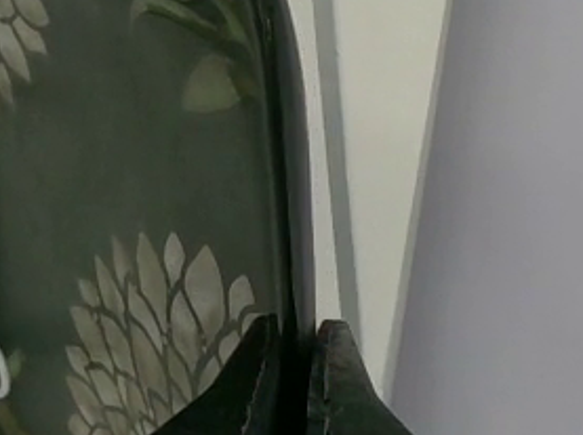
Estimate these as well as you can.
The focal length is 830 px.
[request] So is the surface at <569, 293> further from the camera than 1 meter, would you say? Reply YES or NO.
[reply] NO
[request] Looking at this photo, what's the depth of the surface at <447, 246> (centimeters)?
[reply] 50.5 centimeters
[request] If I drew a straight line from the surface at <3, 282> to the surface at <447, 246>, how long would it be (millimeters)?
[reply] 317 millimeters
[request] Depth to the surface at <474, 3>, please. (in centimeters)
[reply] 49.7 centimeters
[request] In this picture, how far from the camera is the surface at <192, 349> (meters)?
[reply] 0.187 meters
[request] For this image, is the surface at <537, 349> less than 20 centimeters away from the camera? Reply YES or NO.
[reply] NO
